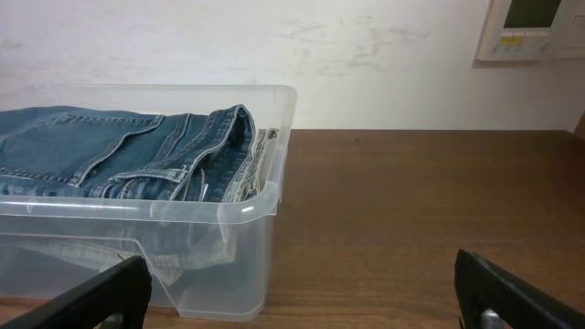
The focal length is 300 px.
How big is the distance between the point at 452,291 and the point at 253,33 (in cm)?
50.1

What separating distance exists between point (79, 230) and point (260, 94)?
0.901ft

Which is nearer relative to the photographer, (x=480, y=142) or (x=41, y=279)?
(x=41, y=279)

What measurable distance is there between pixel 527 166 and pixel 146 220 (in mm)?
576

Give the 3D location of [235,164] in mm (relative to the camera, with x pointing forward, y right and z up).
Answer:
(306, -56, -2)

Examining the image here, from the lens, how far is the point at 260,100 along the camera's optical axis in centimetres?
41.9

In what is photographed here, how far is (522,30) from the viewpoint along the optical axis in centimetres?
50.9

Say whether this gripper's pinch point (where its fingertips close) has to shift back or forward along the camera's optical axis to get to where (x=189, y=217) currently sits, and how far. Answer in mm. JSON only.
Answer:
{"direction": "forward", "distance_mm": 86}

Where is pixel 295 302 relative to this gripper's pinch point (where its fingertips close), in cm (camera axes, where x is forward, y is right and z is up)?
(18.2, 0.6, -9.6)

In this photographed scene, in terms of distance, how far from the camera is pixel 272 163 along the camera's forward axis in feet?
0.779

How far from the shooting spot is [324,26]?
0.533 meters

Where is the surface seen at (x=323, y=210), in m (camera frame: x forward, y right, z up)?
(0.395, 0.044, -0.063)

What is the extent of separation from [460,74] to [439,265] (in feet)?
1.337

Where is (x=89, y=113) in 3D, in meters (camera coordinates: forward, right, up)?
(0.388, -0.265, 0.066)

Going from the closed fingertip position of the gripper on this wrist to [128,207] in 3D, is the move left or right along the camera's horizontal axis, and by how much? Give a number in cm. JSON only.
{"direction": "left", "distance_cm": 10.1}

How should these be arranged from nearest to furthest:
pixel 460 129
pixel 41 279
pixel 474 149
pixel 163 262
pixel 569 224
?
pixel 163 262 → pixel 41 279 → pixel 569 224 → pixel 474 149 → pixel 460 129

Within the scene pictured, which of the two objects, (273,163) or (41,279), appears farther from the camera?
(41,279)

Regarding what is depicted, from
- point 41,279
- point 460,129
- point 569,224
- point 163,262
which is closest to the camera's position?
point 163,262

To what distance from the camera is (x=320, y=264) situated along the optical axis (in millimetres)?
316

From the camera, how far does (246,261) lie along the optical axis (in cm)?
22.6

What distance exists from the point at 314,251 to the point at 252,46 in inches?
15.81

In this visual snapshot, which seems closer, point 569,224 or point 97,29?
point 569,224

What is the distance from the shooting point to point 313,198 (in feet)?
1.368

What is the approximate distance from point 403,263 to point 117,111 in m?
0.403

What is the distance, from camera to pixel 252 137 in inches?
13.51

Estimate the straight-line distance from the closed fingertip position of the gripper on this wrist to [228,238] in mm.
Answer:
119

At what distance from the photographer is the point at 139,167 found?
264mm
